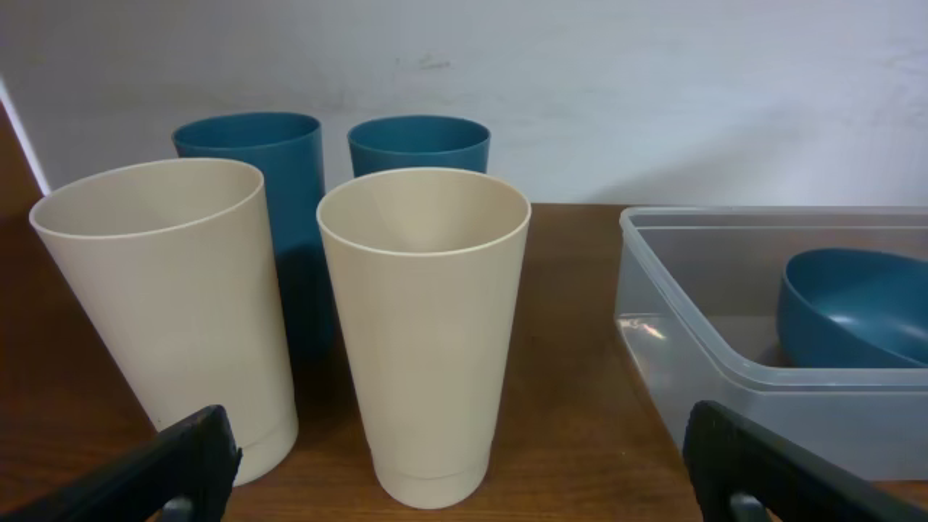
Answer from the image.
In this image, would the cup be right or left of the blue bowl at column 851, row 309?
left
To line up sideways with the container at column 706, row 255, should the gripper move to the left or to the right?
right
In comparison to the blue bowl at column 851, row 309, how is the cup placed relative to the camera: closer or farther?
closer
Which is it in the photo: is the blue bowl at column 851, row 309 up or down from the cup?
down
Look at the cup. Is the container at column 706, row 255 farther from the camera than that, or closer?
farther
